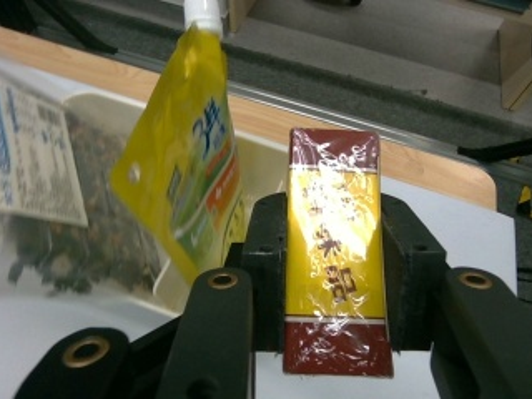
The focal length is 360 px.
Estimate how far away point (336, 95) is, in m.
1.337
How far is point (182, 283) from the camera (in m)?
0.306
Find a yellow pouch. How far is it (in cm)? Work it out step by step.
Position in the image: (175, 178)
Endpoints: (162, 74), (188, 284)
Apparent size = √((188 - 162)² + (284 - 74)²) = 212 px
True size ≈ 10.5 cm
Depth = focal length × true size / apparent size = 360 × 10.5 / 212 = 17.8 cm
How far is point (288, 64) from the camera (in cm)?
140.8
